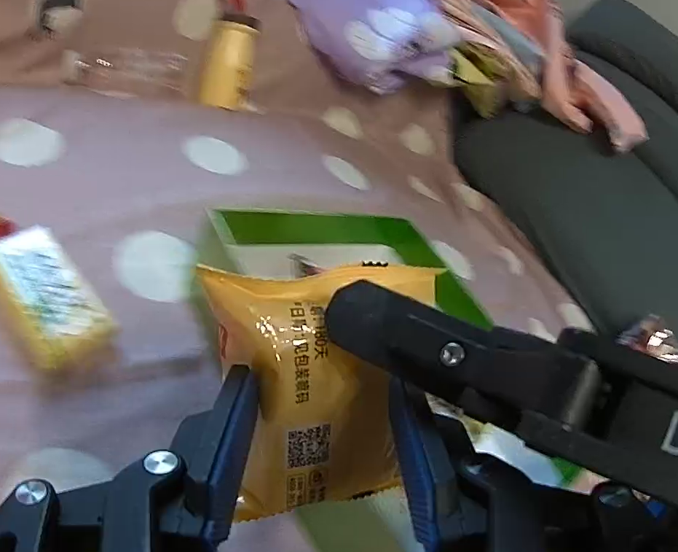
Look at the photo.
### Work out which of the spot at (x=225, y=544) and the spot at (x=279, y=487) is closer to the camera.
the spot at (x=279, y=487)

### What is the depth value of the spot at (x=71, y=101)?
16.2 inches

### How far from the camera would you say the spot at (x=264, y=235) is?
13.1 inches

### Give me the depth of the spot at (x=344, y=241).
15.5 inches

